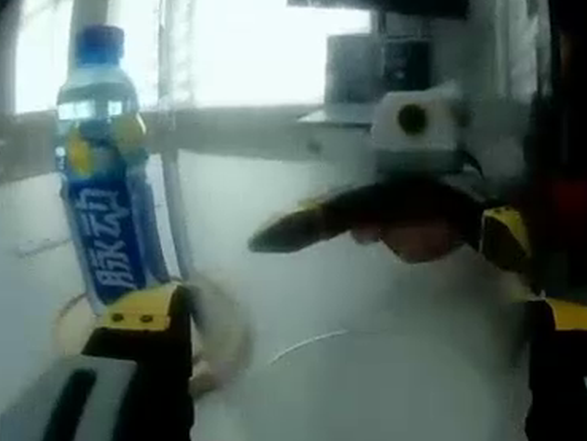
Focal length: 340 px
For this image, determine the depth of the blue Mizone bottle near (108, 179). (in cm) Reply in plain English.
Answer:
Approximately 18.2cm.
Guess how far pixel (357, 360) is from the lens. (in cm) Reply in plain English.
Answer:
Depth: 21.4cm.
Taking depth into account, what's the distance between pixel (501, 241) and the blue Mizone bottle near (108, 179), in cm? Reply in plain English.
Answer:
22.1cm or so.
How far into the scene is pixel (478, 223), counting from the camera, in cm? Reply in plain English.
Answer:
17.2cm from the camera.
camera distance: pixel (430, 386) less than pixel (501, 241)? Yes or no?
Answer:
no
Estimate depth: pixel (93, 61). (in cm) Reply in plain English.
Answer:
Maybe 16.5cm.
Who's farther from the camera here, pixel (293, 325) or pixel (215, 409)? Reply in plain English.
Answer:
It's pixel (293, 325).
